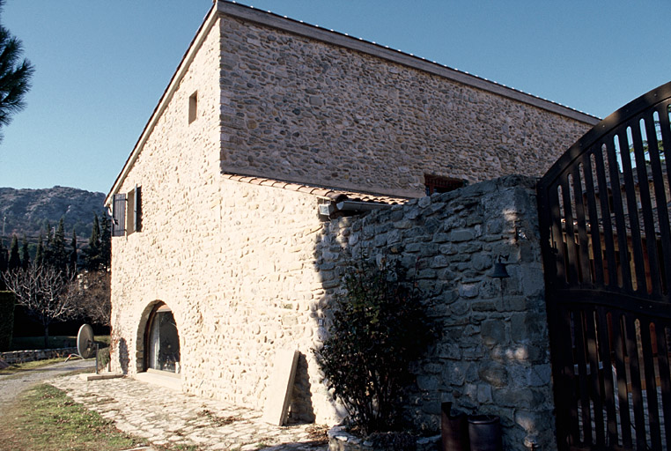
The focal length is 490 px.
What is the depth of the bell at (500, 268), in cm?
391.2
